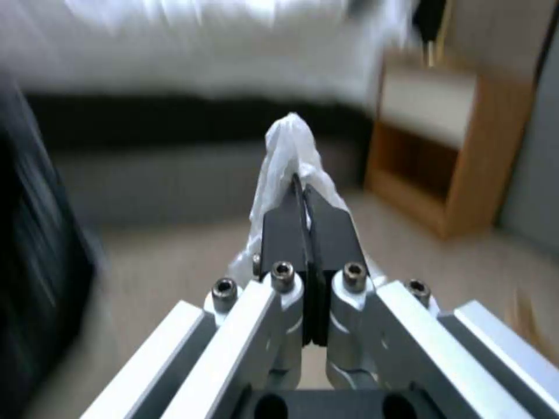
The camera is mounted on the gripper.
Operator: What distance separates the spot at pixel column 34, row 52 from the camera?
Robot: 54.0 centimetres
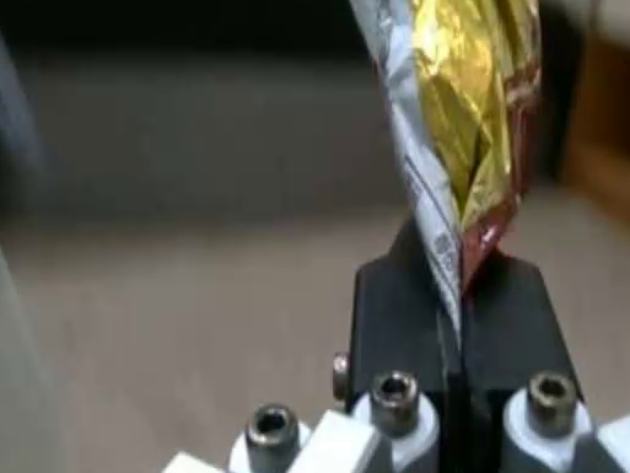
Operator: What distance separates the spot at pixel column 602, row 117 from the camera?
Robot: 117.2 centimetres
